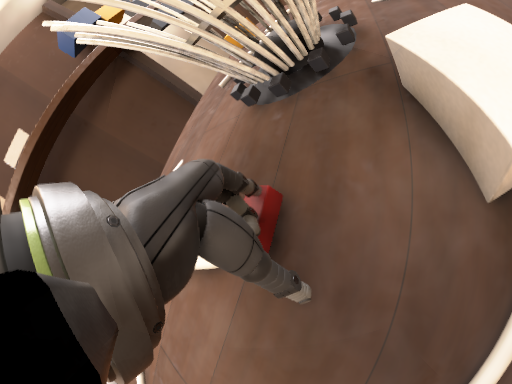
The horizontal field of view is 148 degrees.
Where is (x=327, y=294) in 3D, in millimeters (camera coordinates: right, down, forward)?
(52, 75, 126)

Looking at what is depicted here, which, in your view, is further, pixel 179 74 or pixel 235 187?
pixel 179 74

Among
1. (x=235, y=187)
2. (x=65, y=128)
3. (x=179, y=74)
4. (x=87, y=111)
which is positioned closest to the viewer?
(x=235, y=187)

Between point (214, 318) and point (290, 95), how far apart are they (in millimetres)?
314

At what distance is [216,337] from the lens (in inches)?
6.83

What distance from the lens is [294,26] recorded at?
240 mm

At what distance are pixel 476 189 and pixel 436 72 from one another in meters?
0.081

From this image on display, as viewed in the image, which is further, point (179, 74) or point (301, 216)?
point (179, 74)

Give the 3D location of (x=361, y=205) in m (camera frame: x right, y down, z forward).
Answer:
(0.081, 0.010, 0.137)

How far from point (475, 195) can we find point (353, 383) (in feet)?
0.491

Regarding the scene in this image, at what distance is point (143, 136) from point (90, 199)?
4.303ft

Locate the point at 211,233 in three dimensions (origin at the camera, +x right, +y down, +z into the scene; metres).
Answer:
(-0.017, 0.016, 0.074)

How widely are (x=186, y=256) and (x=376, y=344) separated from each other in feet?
0.421

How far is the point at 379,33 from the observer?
18.8cm

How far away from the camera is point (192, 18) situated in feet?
5.578

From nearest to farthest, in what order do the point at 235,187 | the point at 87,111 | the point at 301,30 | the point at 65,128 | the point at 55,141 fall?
1. the point at 235,187
2. the point at 301,30
3. the point at 55,141
4. the point at 65,128
5. the point at 87,111

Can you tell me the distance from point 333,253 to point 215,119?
0.417 m

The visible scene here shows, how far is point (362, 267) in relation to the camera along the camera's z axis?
0.385 ft

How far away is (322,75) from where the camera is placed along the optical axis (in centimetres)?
23.7

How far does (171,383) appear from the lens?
0.179 metres

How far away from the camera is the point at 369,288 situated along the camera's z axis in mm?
107

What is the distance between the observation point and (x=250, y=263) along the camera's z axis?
0.085 m

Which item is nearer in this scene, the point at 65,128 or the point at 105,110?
the point at 65,128
